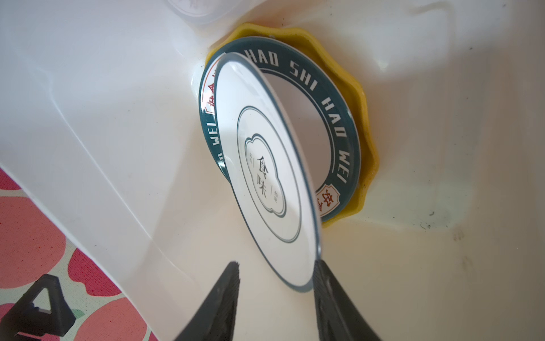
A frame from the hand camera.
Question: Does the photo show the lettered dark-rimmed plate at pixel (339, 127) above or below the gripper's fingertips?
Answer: Above

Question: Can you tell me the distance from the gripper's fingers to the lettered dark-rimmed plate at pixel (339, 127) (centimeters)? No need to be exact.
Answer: 10

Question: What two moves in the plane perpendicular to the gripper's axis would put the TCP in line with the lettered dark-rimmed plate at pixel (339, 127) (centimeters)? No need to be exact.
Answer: 4 to the right and 5 up

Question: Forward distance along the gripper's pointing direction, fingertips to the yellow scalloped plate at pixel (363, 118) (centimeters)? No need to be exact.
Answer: 7

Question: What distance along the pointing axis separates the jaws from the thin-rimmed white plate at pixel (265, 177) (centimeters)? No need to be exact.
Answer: 5

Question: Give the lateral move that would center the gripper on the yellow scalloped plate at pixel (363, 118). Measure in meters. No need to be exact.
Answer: 0.06 to the right

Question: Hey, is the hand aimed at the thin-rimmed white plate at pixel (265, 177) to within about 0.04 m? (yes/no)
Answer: Yes

